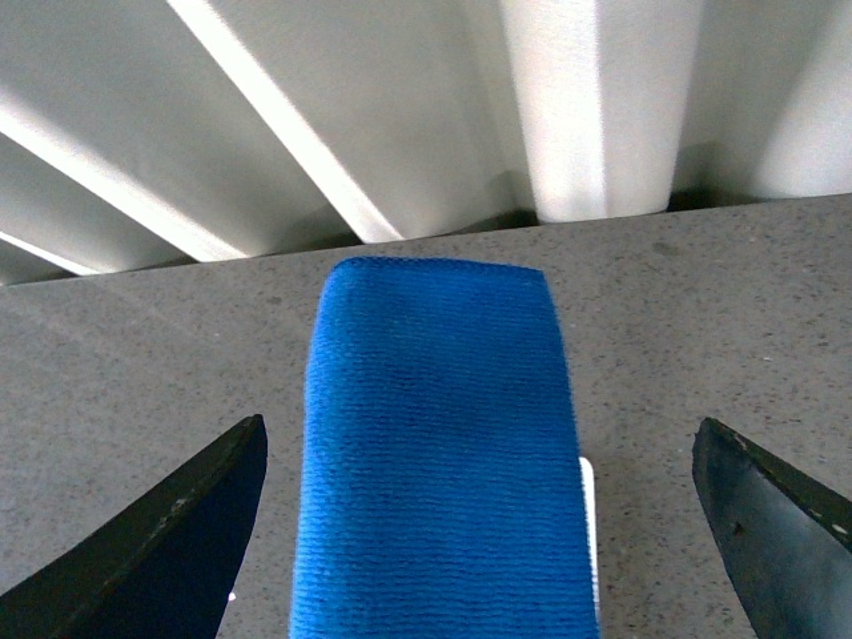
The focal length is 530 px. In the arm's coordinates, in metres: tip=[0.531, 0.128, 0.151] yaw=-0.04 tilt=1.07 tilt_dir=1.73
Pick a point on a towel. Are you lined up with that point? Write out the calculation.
Towel: at (441, 453)
Spot straight below the gripper: (531, 511)
Offset right in the picture ≈ -0.025 m
Offset up in the picture ≈ 0.016 m
Picture right, in the arm's axes = (cos(yaw), sin(yaw)) = (cos(-0.04), sin(-0.04)) = (0.999, -0.040)
Picture up, in the arm's axes = (-sin(yaw), cos(yaw)) = (0.040, 0.999)
Move = offset right × picture right + offset up × picture up = -0.025 × (0.999, -0.040) + 0.016 × (0.040, 0.999) = (-0.024, 0.017) m
New position = tip + move = (0.531, 0.128) + (-0.024, 0.017) = (0.507, 0.145) m
Distance to move = √((-0.024)² + 0.017²) = 0.029 m
Lined up (within 0.02 m)? 0.029 ≥ 0.02, so no
